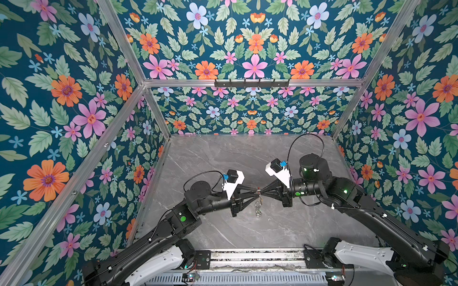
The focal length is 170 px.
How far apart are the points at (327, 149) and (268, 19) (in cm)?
82.7
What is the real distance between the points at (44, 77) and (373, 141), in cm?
133.3
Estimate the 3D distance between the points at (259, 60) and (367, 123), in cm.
67.3
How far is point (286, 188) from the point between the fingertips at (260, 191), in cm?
10.8
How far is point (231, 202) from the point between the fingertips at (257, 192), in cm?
11.0
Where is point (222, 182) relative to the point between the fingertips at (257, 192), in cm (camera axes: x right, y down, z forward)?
-11.0, -4.9, -7.3
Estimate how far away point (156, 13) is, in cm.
71.9
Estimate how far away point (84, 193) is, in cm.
63.5
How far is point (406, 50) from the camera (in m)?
0.726
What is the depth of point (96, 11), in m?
0.675
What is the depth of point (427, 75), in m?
0.646
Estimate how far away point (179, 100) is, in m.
1.052
